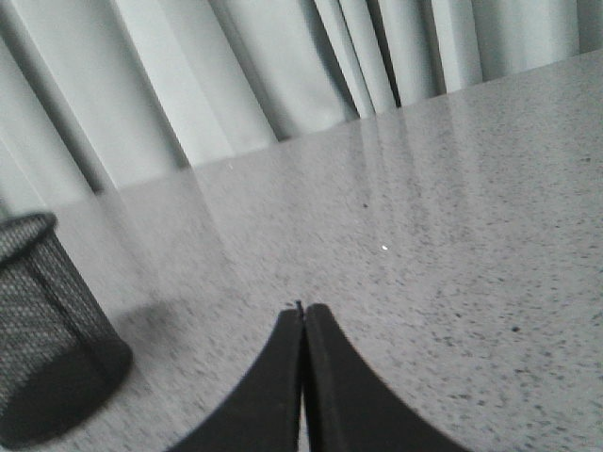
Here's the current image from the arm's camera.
Are my finger tips less than 9 centimetres off from the bucket near (41, 330)? (yes/no)
=> no
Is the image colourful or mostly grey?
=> Mostly grey
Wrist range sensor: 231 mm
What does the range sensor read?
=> The wrist range sensor reads 231 mm.
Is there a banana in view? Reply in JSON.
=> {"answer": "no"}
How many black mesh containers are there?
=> There is one black mesh container.
